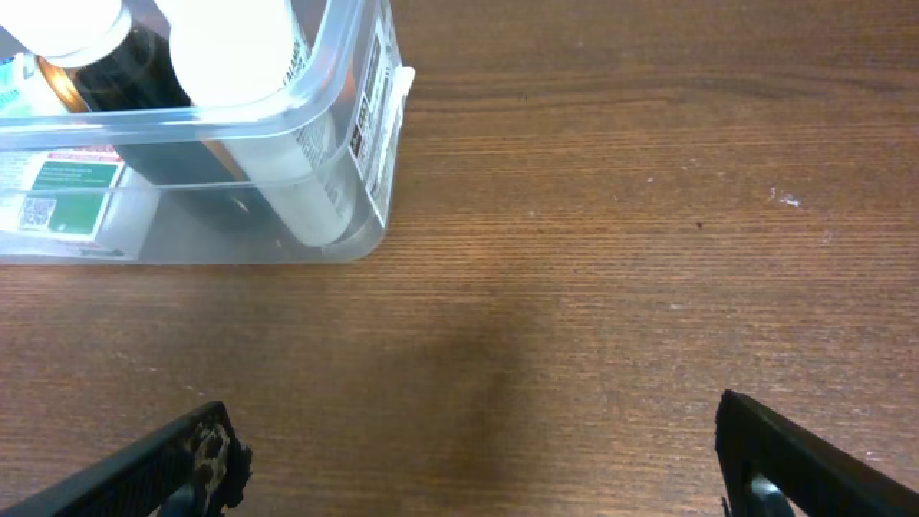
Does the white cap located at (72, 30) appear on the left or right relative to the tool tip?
left
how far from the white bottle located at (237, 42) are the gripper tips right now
11.7 cm
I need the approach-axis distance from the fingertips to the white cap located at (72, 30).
7.4 cm
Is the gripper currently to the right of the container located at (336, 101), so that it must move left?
yes
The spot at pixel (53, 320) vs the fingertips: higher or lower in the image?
higher
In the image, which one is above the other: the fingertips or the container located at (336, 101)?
the container located at (336, 101)
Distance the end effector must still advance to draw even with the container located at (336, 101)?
6.3 cm
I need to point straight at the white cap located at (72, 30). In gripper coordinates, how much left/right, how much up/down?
left: 11.0 cm; up: 7.5 cm
